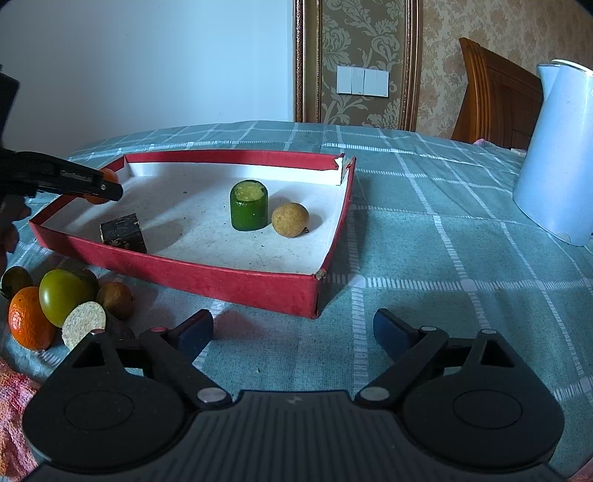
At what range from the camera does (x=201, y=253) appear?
8.49 inches

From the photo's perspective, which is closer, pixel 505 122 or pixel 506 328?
pixel 506 328

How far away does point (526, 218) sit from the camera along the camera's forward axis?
0.896ft

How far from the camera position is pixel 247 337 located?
0.507ft

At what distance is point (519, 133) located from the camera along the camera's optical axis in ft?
2.70

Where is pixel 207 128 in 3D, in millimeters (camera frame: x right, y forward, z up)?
(-197, 570, 272)

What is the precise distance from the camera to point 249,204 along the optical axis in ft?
0.73

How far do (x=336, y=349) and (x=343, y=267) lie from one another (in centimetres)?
7.1

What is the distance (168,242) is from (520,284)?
31.4 cm

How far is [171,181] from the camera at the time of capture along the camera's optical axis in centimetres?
32.6

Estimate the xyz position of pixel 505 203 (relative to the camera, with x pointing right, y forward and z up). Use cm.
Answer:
(29.6, 30.2, 6.2)

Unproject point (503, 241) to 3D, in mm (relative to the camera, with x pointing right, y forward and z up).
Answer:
(220, 231, 6)

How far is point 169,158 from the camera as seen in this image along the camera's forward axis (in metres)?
0.33

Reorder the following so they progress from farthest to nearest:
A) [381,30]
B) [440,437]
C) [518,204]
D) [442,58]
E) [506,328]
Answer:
[442,58] → [381,30] → [518,204] → [506,328] → [440,437]

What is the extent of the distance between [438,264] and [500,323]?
72 millimetres

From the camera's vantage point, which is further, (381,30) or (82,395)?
(381,30)

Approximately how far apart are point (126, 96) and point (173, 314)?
3.059ft

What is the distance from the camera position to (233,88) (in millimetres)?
778

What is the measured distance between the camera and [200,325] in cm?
11.5

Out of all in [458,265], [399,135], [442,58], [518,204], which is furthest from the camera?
[442,58]

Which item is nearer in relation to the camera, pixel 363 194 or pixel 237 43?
pixel 363 194

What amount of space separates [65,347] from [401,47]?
1.03m

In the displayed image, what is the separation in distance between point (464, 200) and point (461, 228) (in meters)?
0.08
